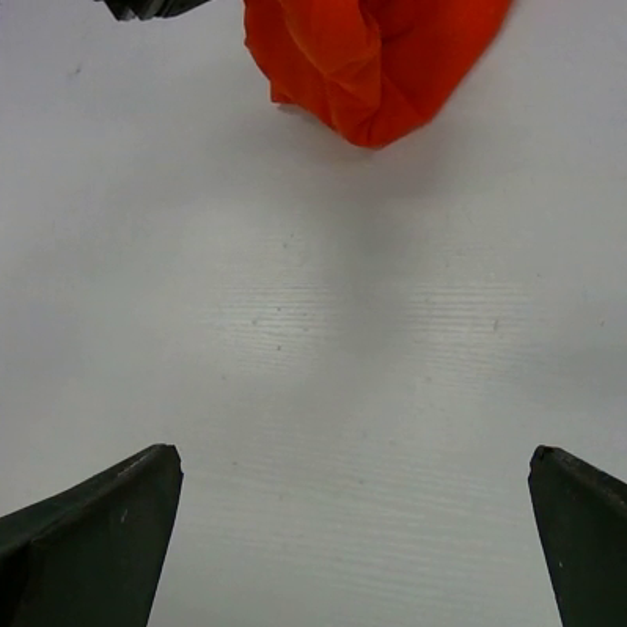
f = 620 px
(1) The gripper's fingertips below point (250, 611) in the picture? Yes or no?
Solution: no
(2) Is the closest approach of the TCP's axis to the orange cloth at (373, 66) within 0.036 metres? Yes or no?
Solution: yes
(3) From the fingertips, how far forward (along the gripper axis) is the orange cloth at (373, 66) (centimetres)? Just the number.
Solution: 25.7
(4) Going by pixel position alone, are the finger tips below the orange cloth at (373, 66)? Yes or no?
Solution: yes
